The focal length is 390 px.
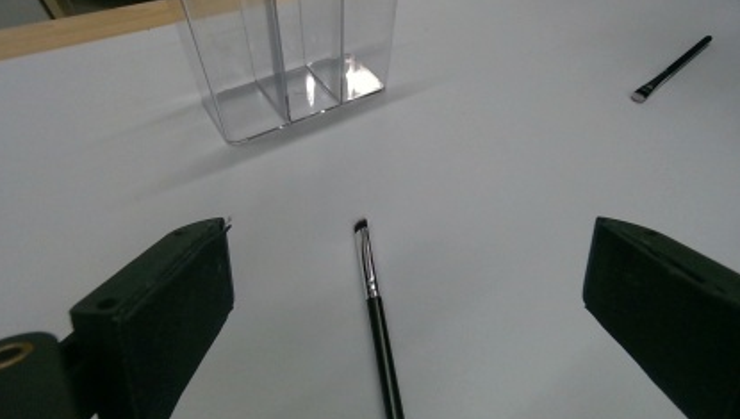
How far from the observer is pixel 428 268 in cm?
20.6

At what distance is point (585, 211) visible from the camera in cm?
23.7

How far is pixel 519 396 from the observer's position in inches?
6.68

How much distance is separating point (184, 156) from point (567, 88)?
0.295 m

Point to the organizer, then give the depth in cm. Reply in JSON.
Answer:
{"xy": [287, 77], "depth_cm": 23.8}

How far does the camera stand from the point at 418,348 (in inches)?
7.08

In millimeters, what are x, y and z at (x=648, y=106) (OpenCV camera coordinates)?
(221, -82, 306)

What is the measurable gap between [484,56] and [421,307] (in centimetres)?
24.3

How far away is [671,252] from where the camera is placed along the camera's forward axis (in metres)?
0.074

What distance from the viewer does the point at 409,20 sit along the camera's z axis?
365 millimetres

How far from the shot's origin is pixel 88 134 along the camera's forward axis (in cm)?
25.1

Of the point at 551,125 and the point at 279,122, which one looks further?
the point at 551,125

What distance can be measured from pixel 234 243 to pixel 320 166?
0.072m

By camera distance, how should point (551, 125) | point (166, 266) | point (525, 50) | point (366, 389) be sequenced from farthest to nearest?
point (525, 50) → point (551, 125) → point (366, 389) → point (166, 266)

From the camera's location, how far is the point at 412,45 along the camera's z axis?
33.8 centimetres

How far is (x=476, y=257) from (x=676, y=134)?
20.3 cm

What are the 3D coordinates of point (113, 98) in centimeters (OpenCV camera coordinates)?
(-18.4, -7.9, 27.4)

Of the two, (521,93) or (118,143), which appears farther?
(521,93)
